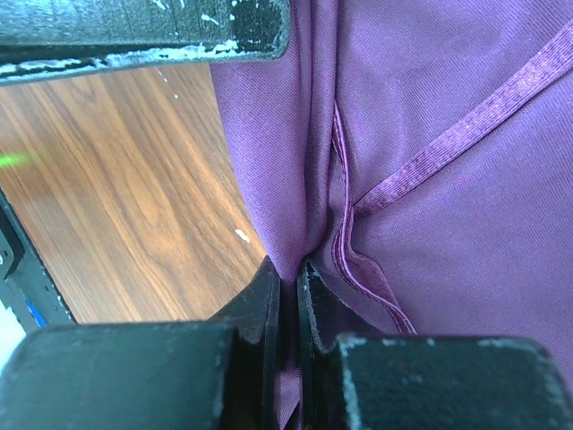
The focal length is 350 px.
[request] Work out how far the surface at column 83, row 312 is from the camera's viewpoint.
(A) 57.2 cm
(B) 29.0 cm
[reply] (B)
[request] Which sits further from the lens, the surface at column 373, row 337 or the surface at column 364, row 219?
(A) the surface at column 364, row 219
(B) the surface at column 373, row 337
[reply] (A)
[request] Estimate the camera's range to the surface at column 377, row 132.
(A) 11.9 cm
(B) 24.1 cm
[reply] (A)
[request] Determine the distance from the surface at column 303, row 184 to the surface at column 83, row 312.
(A) 26.2 cm
(B) 57.3 cm
(C) 11.9 cm
(D) 5.5 cm
[reply] (A)
